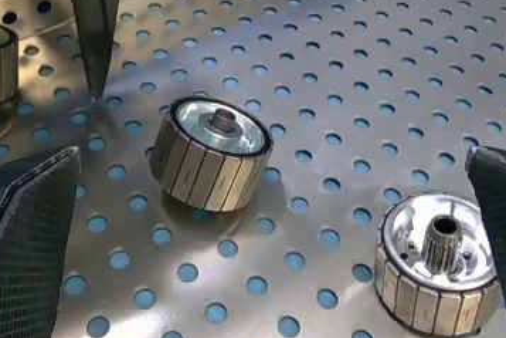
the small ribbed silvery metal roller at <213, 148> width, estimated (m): 0.03
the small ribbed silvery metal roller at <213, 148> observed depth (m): 0.17
